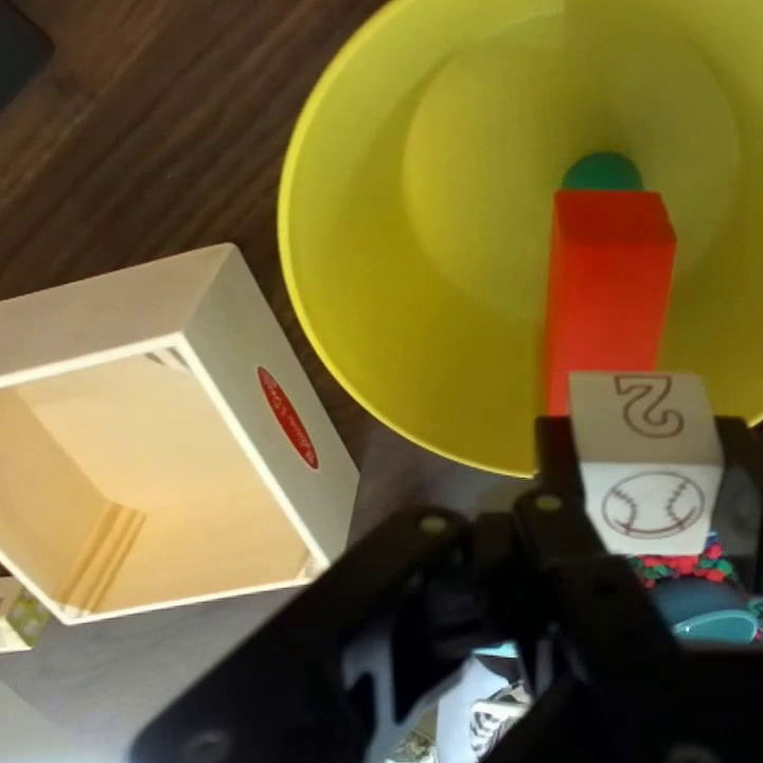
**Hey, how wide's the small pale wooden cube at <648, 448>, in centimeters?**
About 2.8 cm across.

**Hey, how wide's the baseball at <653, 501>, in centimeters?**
About 2.0 cm across.

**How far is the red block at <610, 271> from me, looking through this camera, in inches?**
The depth is 7.7 in.

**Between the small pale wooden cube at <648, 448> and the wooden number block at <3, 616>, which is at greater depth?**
The wooden number block, by depth.

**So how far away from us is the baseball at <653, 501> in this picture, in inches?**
6.0 in or so.

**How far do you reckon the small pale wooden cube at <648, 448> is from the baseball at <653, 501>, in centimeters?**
About 1.1 cm, straight-line.

